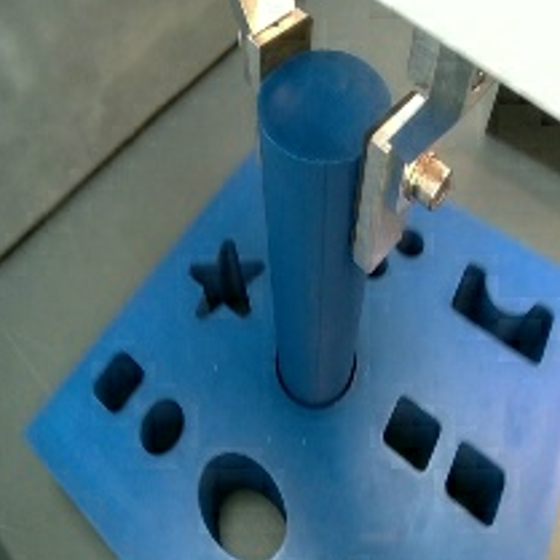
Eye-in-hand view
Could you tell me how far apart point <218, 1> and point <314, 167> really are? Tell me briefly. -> Approximately 37.8 centimetres.
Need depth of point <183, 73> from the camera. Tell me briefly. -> About 41.6 centimetres from the camera.
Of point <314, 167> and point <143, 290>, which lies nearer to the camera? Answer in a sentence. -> The closer one is point <314, 167>.
